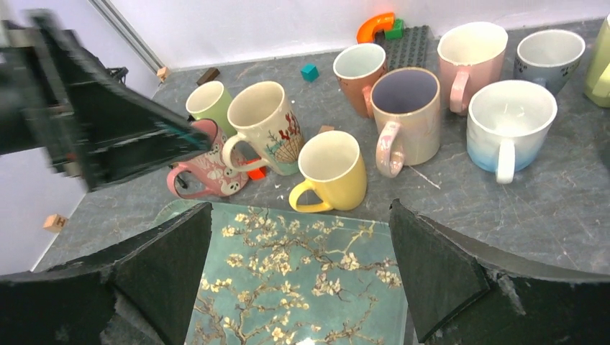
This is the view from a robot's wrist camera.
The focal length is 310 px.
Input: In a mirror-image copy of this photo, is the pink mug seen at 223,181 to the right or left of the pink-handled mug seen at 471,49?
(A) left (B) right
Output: (B) right
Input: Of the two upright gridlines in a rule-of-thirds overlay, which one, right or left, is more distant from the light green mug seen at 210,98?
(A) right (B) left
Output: (A) right
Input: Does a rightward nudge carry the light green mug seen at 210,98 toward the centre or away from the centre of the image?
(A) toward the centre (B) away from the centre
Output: (A) toward the centre
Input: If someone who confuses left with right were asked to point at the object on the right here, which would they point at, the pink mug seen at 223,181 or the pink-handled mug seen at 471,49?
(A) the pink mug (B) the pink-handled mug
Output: (A) the pink mug
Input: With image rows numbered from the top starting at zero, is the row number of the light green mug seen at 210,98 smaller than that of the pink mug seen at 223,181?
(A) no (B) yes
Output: (B) yes
